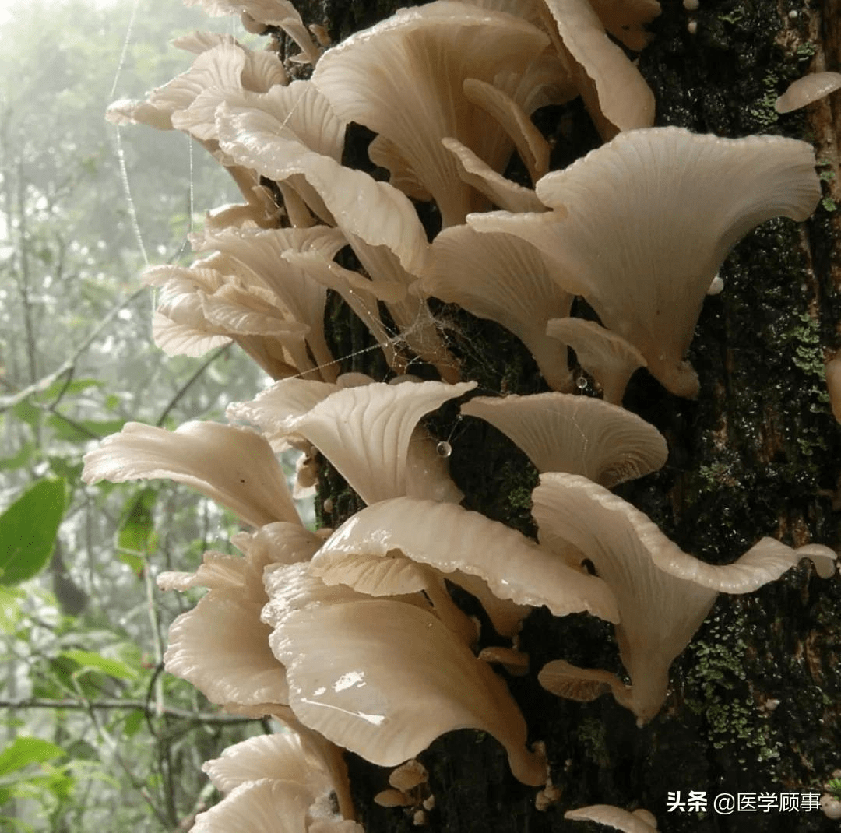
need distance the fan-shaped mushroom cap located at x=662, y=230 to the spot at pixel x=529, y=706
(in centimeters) 12.9
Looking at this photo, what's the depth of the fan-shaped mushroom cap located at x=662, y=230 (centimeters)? 31.8
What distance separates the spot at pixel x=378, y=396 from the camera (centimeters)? 31.9
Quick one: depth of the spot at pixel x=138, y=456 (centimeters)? 35.8
